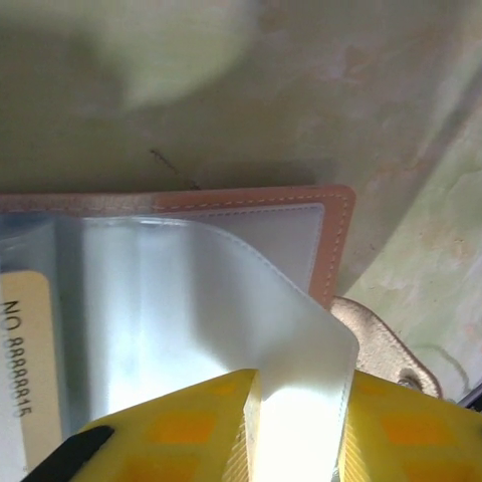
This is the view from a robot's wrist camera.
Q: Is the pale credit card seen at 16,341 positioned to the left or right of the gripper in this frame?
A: Going by the photo, left.
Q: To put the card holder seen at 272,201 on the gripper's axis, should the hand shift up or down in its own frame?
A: The gripper should go up.
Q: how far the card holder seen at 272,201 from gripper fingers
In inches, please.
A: Close to 1.6 inches.
